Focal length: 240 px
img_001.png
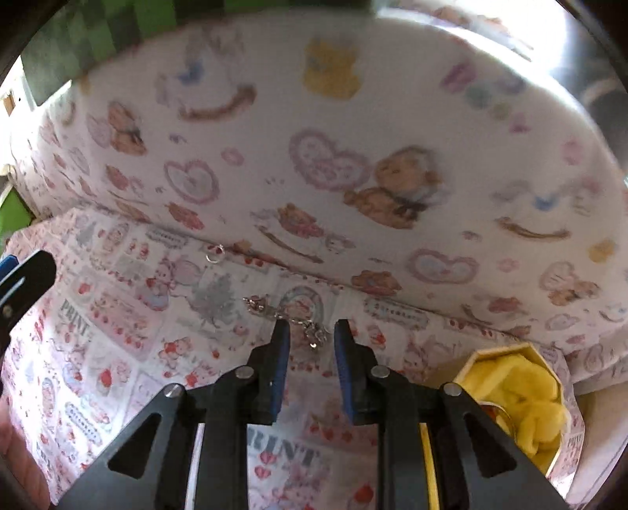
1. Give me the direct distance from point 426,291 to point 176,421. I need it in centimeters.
The distance separating point 426,291 and point 176,421 is roughly 13.4 centimetres.
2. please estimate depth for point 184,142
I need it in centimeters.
From where the picture was taken, point 184,142 is about 8.5 centimetres away.
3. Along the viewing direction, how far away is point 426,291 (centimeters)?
The camera depth at point 426,291 is 12.7 centimetres.
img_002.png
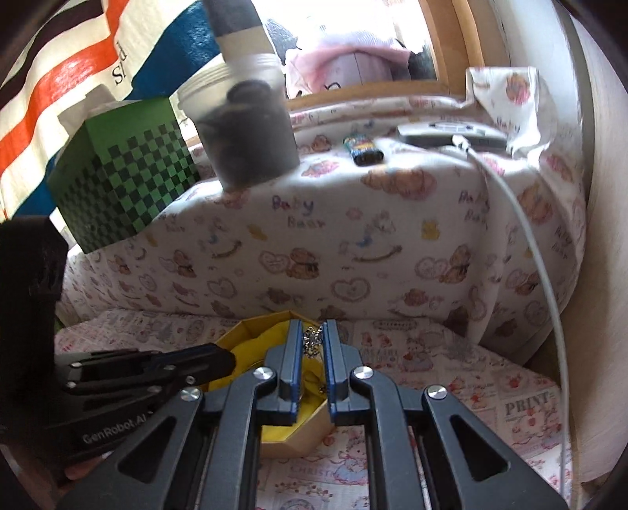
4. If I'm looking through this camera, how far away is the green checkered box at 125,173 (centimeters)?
From where the picture was taken, the green checkered box at 125,173 is about 16.9 centimetres away.
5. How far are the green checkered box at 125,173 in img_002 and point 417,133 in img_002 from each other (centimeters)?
Between the green checkered box at 125,173 in img_002 and point 417,133 in img_002, the distance is 26.5 centimetres.
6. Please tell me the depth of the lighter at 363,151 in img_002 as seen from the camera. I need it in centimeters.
The distance from the camera to the lighter at 363,151 in img_002 comes out to 15.7 centimetres.
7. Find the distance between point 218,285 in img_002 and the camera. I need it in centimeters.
Point 218,285 in img_002 appears at a camera distance of 24.1 centimetres.
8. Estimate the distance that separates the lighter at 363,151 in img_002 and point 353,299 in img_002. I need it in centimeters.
Straight-line distance, the lighter at 363,151 in img_002 to point 353,299 in img_002: 13.1 centimetres.
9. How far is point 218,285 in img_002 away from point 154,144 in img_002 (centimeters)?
A straight line from point 218,285 in img_002 to point 154,144 in img_002 would be 17.8 centimetres long.
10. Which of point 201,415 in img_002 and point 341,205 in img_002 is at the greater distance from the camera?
Comparing point 201,415 in img_002 with point 341,205 in img_002, the object at greater depth is point 341,205 in img_002.
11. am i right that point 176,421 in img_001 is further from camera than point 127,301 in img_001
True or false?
False.
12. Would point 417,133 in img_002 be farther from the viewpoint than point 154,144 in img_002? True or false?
False.
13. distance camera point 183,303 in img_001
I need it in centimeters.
The camera sees point 183,303 in img_001 at a depth of 13.9 centimetres.
